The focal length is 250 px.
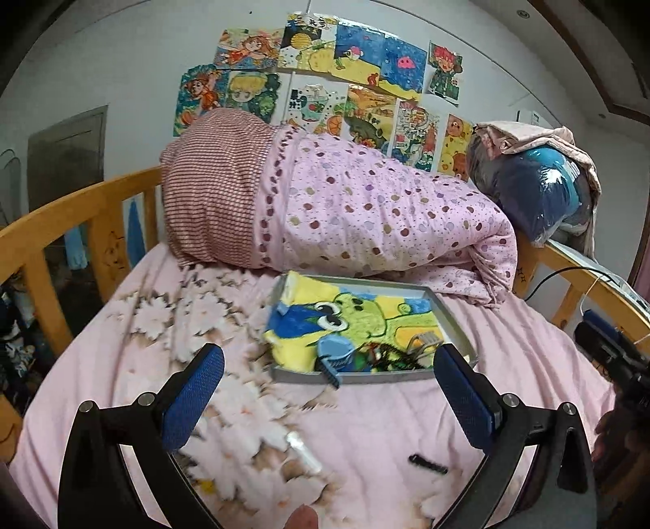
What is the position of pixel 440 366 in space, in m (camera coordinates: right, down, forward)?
(0.051, 0.041, 0.098)

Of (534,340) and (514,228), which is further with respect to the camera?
(514,228)

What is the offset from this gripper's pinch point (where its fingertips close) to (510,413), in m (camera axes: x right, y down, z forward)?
(0.058, 0.009, -0.077)

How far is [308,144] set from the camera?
55.6cm

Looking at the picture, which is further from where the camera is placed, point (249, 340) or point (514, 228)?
point (514, 228)

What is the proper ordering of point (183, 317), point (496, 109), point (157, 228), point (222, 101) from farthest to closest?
point (496, 109) → point (222, 101) → point (157, 228) → point (183, 317)

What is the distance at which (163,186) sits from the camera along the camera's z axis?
0.499 m

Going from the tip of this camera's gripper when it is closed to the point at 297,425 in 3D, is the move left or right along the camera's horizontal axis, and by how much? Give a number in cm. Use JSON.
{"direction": "left", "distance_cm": 3.5}

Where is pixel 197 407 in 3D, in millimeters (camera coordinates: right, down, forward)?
(-49, 51, 77)

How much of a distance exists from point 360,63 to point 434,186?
848mm

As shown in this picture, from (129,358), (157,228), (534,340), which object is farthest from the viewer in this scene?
(157,228)

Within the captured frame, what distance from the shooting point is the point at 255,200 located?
1.563 ft

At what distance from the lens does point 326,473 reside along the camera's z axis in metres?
0.207

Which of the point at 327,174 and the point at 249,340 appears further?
the point at 327,174

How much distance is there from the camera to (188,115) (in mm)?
857

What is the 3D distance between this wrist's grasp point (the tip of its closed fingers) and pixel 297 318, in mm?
321

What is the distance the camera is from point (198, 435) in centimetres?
21.3

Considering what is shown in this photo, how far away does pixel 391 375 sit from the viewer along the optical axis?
32.8cm

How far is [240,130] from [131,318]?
1.589 ft

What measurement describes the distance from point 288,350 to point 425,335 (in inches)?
8.83

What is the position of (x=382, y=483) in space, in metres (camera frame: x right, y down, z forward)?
(0.062, 0.231, 0.199)

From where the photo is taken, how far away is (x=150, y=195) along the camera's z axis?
51.8 cm

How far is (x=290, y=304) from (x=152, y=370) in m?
0.279

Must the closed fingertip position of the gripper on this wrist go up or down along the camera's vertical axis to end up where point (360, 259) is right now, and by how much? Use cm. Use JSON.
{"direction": "up", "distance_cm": 6.6}

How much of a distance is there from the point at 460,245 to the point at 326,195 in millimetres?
331

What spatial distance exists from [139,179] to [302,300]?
487mm

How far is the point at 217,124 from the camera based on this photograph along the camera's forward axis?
515mm
